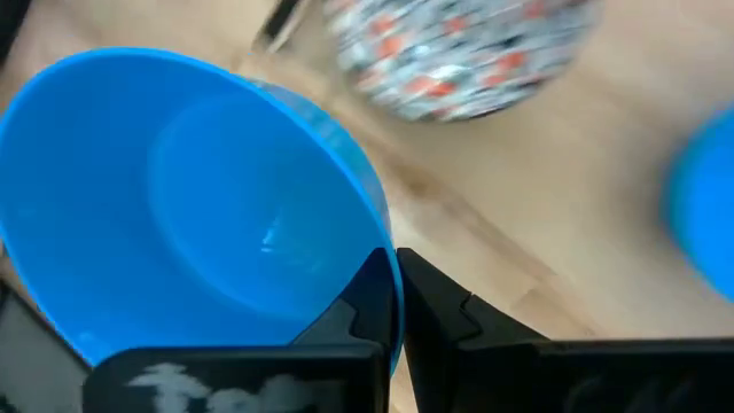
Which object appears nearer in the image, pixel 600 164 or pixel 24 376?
pixel 600 164

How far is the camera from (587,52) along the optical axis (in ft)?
1.128

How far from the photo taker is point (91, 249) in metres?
0.131

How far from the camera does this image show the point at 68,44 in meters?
0.482

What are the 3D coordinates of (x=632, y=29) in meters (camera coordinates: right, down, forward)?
(0.241, -0.159, 0.334)

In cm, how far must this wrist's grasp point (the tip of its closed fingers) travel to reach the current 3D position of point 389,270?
2.1

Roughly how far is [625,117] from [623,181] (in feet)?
0.194

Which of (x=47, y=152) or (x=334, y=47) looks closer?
(x=47, y=152)

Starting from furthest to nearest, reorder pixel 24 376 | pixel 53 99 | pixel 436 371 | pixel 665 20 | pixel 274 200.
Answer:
pixel 24 376
pixel 665 20
pixel 274 200
pixel 53 99
pixel 436 371

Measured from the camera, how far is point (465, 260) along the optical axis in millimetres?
389

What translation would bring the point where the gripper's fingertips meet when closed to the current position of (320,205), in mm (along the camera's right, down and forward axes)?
(-27, -19, 29)

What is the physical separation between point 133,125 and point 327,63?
30.9cm

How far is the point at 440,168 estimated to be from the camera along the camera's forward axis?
38.6 centimetres

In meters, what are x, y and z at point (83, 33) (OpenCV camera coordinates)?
(-0.362, -0.221, 0.475)

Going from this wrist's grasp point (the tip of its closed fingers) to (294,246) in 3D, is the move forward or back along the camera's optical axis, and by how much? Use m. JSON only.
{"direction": "forward", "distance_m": 0.038}

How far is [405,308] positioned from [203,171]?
0.095 meters

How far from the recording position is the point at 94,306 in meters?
0.129

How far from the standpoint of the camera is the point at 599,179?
0.352 meters

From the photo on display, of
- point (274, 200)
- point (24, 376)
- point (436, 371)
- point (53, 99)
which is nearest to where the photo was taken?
point (436, 371)

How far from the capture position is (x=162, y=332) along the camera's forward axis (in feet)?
0.454

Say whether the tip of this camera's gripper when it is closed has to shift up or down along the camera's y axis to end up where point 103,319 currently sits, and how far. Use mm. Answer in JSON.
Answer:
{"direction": "down", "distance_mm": 21}

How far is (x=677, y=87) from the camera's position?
1.083 feet

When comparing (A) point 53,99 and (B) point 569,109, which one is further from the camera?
(B) point 569,109

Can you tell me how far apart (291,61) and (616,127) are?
1.093 feet

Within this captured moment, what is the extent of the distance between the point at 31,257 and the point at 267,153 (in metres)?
0.080

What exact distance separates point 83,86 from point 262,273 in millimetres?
86

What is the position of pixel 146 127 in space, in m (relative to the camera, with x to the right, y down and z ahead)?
(-0.075, -0.027, 0.127)
